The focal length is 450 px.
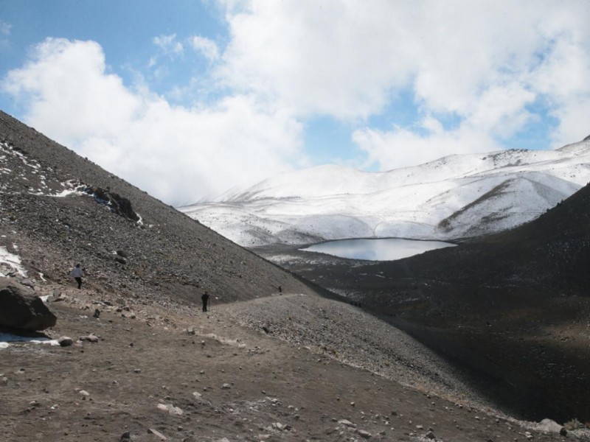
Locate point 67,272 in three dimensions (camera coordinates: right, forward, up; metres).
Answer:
(-11.73, 23.16, -2.68)

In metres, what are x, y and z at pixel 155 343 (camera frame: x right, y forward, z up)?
(-5.14, 16.52, -4.52)

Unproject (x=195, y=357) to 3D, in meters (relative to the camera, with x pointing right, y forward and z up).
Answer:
(-3.53, 15.96, -4.86)

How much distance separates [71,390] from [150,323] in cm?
874

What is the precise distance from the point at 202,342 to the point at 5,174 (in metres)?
25.4

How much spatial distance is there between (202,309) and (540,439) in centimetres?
2008

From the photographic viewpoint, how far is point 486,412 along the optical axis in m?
20.1

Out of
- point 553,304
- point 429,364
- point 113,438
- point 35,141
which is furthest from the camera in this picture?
point 553,304

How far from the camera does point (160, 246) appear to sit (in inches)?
1547

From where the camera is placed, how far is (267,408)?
12914mm

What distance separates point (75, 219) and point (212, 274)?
12021 mm

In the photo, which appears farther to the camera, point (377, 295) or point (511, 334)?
point (377, 295)

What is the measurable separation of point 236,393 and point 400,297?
200 ft

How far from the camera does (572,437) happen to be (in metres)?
18.3

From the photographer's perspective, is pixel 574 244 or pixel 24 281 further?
pixel 574 244

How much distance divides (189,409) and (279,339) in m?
11.8

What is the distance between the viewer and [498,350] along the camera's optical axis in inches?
1738

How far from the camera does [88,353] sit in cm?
1336

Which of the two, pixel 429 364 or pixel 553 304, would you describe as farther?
pixel 553 304

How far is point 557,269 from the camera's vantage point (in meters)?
68.0

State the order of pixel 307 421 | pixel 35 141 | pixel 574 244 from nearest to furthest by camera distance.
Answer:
1. pixel 307 421
2. pixel 35 141
3. pixel 574 244

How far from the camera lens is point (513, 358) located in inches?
1649

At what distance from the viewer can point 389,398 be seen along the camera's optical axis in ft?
56.7
